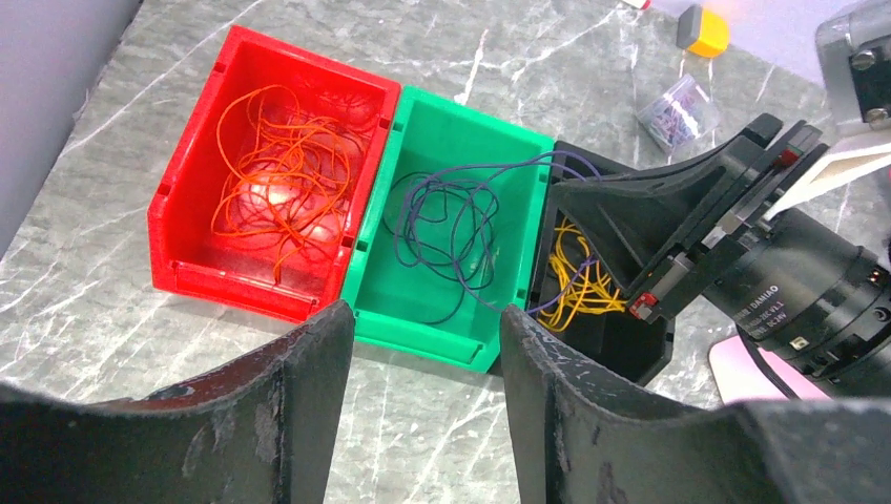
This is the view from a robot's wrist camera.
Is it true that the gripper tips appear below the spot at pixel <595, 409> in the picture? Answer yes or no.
no
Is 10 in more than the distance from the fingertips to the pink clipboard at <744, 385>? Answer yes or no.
no
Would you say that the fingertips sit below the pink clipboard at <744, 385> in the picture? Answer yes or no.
no
